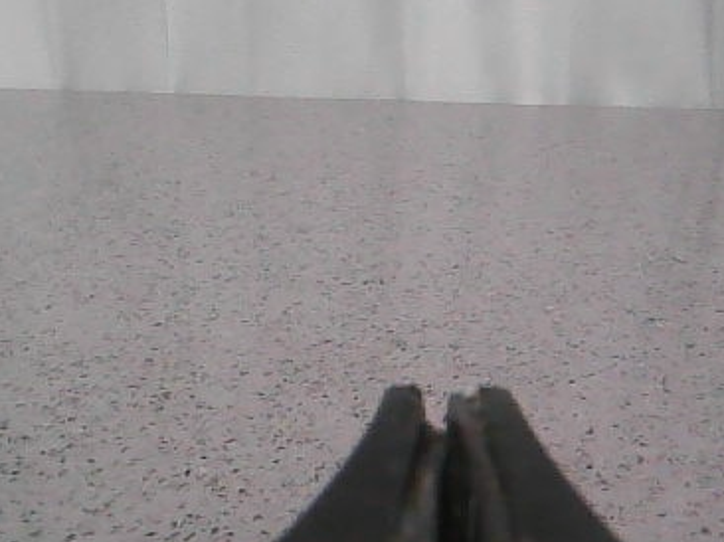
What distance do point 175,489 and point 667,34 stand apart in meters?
0.586

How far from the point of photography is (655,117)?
72.3cm

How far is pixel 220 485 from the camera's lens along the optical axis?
0.291 m

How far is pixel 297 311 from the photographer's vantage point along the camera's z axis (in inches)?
15.78

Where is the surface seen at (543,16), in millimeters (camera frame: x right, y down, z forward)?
(140, -198, 739)

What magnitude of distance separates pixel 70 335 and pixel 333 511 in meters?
0.316

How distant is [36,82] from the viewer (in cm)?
79.5

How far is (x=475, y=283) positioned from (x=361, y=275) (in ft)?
0.169

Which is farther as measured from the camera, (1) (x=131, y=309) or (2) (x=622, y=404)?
(1) (x=131, y=309)

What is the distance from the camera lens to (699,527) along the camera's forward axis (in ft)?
0.870

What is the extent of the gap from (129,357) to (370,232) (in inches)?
6.22

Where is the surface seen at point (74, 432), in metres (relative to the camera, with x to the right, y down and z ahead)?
(-0.090, 0.051, 0.321)

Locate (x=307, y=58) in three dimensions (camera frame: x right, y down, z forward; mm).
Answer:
(-43, -168, 769)

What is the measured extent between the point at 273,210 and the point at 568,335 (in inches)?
7.87

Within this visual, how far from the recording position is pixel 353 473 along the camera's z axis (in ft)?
0.316

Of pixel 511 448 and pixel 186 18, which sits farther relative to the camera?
pixel 186 18

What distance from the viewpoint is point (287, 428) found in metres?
0.320

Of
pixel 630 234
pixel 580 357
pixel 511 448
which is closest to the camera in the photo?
pixel 511 448

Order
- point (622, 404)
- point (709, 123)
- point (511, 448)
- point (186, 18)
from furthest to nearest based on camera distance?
point (186, 18) > point (709, 123) > point (622, 404) > point (511, 448)

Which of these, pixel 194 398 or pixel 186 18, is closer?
pixel 194 398

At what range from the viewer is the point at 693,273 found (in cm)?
43.1

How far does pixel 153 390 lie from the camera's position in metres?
0.344
